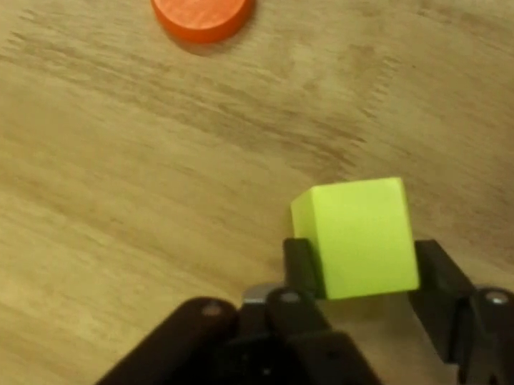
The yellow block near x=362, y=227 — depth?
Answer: 15.4 centimetres
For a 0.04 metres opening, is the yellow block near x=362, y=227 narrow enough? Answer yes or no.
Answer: Yes
